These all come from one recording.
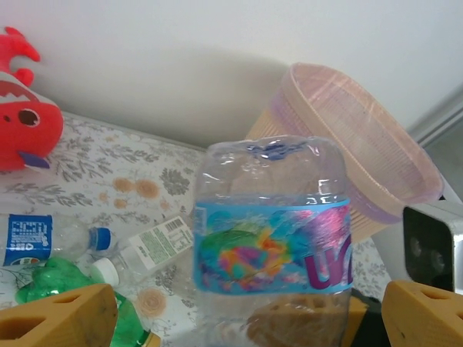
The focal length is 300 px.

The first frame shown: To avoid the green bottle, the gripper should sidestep right.
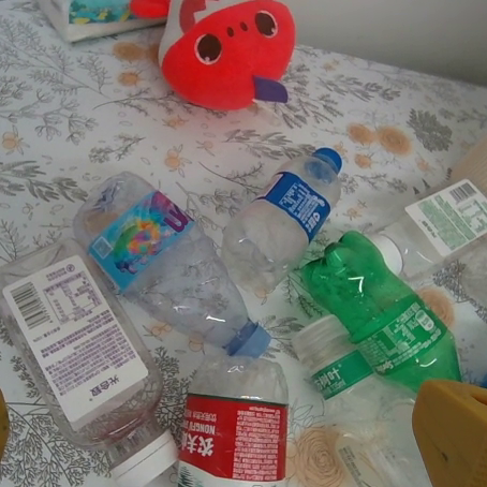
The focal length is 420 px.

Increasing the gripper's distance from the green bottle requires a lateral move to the left.
